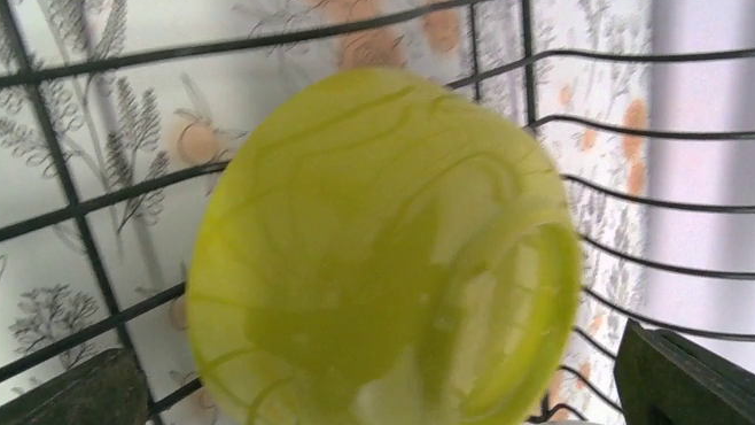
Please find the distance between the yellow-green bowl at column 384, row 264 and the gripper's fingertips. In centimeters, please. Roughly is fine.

Roughly 2 cm.

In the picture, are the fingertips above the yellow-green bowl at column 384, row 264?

No.

